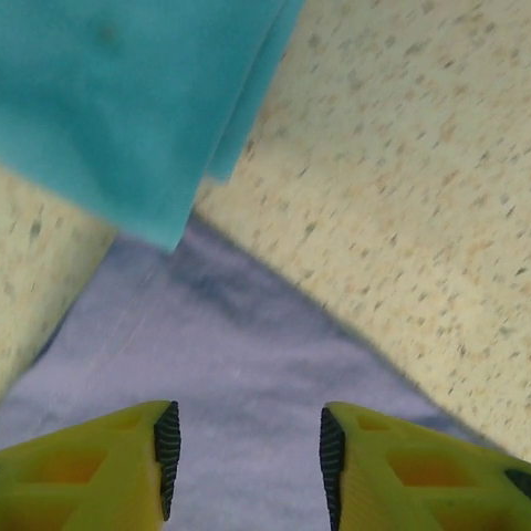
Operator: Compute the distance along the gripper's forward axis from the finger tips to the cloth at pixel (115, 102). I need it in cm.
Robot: 6.5 cm.
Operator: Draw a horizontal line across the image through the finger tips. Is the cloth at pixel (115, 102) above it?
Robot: Yep.
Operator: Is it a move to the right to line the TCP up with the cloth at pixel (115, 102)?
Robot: Nope.
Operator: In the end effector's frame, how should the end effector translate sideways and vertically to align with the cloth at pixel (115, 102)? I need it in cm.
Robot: 3.9 cm left, then 5.8 cm up.
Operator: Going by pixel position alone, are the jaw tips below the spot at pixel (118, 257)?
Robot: Yep.
